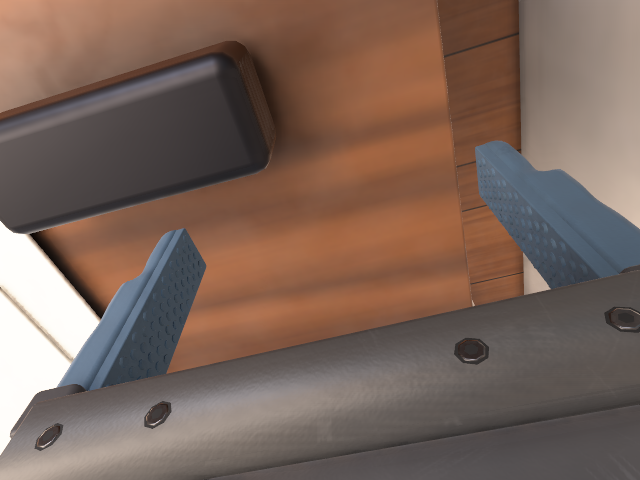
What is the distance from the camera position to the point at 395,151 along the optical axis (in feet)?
0.68

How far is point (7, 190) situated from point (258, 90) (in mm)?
115

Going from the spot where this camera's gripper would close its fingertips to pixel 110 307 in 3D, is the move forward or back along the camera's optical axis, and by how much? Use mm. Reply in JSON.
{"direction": "back", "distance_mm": 31}

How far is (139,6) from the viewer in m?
0.17

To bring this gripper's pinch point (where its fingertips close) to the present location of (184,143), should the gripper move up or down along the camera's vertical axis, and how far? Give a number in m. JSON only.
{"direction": "up", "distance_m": 0.027}

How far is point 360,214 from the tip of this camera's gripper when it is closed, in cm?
7.9

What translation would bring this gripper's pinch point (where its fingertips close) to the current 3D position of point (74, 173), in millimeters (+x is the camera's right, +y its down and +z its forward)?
(-105, -17, 13)

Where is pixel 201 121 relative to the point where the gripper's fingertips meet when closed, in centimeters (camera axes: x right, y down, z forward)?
(-4.9, -3.5, 0.1)

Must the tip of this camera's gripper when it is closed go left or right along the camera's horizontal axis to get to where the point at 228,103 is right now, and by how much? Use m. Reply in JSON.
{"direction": "left", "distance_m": 0.038}

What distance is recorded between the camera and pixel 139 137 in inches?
6.18

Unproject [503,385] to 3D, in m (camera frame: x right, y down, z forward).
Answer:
(0.024, 0.019, 0.052)

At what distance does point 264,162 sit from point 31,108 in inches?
3.70

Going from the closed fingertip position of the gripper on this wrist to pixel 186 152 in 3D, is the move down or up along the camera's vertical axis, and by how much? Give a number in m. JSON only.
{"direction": "up", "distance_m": 0.024}

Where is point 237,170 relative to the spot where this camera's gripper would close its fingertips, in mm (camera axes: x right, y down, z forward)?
(-38, -18, 13)

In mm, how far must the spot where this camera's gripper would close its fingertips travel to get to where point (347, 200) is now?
74

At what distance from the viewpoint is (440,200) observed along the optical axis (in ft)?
0.74

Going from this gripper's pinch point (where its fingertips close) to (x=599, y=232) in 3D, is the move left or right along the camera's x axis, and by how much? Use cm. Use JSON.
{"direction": "right", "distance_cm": 5.7}

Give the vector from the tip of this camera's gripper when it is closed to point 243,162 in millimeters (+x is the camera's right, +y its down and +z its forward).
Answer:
(-35, -21, 11)

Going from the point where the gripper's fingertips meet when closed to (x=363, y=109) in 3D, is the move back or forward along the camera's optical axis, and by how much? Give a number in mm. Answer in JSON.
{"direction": "forward", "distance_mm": 44}

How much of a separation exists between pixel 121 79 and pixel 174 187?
0.148ft
